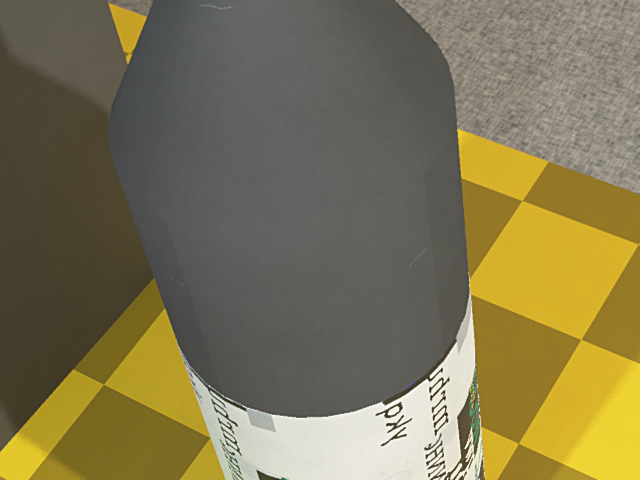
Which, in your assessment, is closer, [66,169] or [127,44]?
[66,169]

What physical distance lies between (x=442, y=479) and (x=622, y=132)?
1.368 metres

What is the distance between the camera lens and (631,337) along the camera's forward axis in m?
0.588

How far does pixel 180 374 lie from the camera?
1.984 feet

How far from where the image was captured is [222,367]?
1.294 feet

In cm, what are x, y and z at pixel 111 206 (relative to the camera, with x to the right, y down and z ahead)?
(-8.4, -1.4, 59.0)

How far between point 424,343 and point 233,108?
100mm

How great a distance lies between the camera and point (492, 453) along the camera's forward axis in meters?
0.563

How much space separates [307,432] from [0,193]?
0.180 m

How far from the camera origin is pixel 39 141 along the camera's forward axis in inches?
21.09

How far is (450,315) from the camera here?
401 millimetres

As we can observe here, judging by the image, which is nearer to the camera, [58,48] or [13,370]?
[58,48]

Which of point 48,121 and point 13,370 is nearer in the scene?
point 48,121

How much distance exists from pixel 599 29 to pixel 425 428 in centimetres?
152.7

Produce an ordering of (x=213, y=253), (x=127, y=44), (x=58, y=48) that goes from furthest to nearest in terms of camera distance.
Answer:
1. (x=127, y=44)
2. (x=58, y=48)
3. (x=213, y=253)

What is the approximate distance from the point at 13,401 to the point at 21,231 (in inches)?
3.10

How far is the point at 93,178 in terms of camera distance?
0.573 meters

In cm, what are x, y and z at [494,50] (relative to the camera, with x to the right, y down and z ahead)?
(22.4, -24.3, 188.0)

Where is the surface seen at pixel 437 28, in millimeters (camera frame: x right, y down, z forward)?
(154, -277, 1918)

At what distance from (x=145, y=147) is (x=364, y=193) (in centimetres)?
5.3

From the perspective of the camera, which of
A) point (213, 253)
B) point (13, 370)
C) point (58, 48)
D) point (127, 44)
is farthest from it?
point (127, 44)

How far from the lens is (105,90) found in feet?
1.828

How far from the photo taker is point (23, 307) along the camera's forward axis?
1.860 ft
